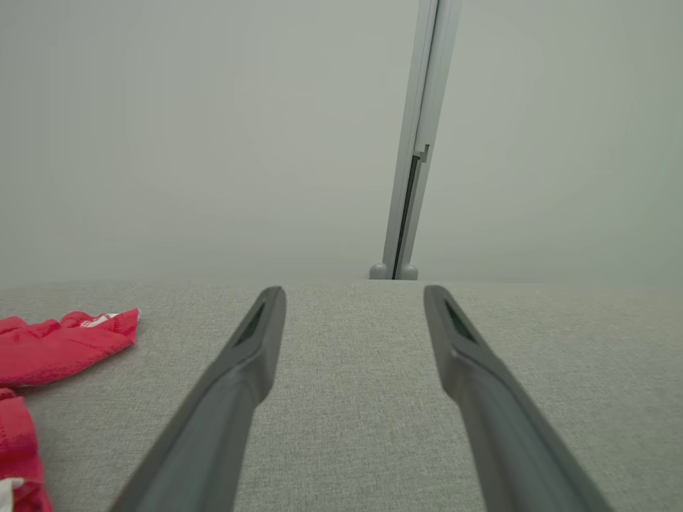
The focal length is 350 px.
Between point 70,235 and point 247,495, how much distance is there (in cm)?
70.8

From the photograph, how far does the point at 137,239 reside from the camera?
2.315ft

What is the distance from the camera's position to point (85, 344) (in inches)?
10.37

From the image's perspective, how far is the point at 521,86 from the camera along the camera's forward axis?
0.64 m

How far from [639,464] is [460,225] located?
0.58 metres

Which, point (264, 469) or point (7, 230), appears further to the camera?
point (7, 230)

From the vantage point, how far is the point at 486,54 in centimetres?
61.5

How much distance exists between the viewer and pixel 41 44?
555 mm

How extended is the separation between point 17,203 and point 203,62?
431 millimetres

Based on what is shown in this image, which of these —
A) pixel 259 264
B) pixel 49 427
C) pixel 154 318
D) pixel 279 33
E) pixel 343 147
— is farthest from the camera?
pixel 259 264

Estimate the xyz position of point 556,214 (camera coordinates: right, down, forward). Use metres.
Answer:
(0.481, -0.094, 0.753)

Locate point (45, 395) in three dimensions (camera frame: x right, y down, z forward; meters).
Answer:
(-0.203, 0.096, 0.241)

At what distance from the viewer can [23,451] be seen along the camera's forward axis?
175 millimetres

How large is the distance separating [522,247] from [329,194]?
1.514ft

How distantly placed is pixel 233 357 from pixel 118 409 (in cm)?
21.5

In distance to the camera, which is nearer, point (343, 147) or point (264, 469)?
point (264, 469)

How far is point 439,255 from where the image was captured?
78.1 centimetres

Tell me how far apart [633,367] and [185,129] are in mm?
712

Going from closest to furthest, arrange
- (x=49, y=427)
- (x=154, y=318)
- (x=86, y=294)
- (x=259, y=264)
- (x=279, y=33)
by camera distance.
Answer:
(x=49, y=427) < (x=154, y=318) < (x=86, y=294) < (x=279, y=33) < (x=259, y=264)

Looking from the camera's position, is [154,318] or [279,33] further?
[279,33]

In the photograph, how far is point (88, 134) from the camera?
24.29 inches

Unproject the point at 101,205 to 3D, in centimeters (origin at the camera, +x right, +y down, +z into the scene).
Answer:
(-44.5, -9.3, 67.2)

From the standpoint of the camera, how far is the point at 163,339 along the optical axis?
0.997ft
